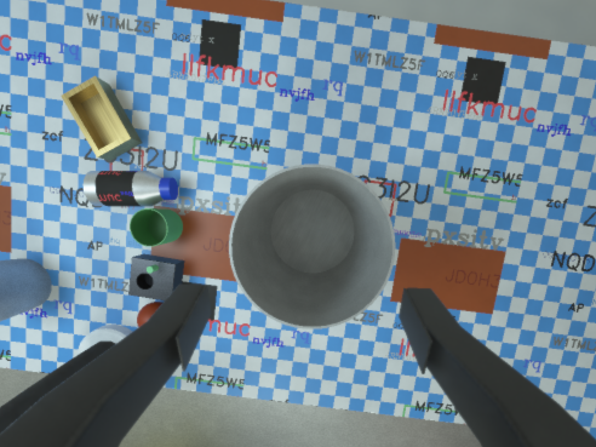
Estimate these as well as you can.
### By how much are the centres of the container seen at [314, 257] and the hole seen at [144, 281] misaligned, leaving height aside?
9.5 inches

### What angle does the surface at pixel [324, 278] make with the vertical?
3°

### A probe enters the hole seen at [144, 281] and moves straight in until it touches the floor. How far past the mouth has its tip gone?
0.9 inches

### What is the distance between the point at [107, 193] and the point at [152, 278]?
5.1 inches

